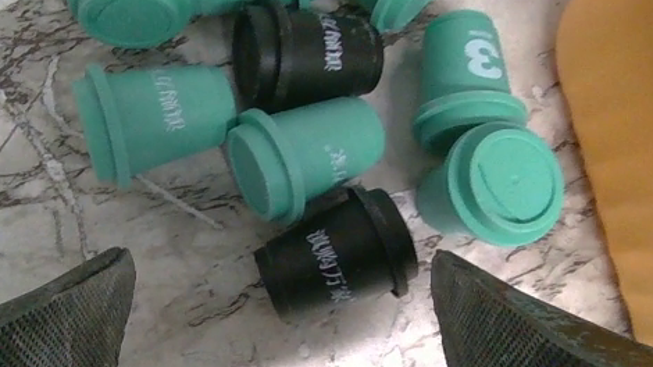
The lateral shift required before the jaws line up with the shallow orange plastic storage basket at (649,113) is 0.11 meters to the right.
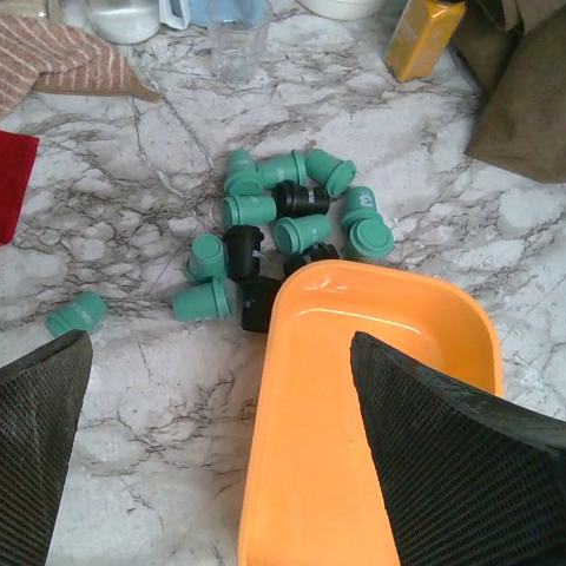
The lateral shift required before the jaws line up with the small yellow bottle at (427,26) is 0.20 meters to the right.
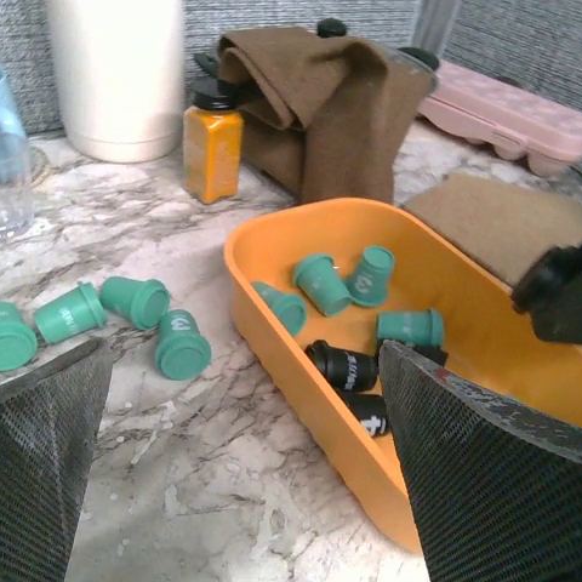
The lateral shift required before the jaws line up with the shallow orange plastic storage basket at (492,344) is 0.18 meters to the right.
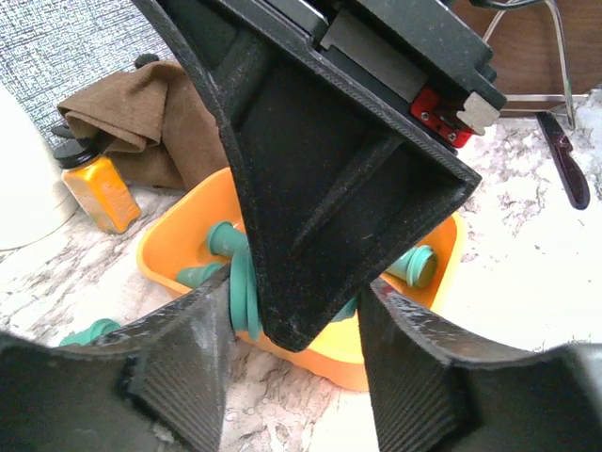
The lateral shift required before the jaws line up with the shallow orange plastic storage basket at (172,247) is 0.11 meters to the left.
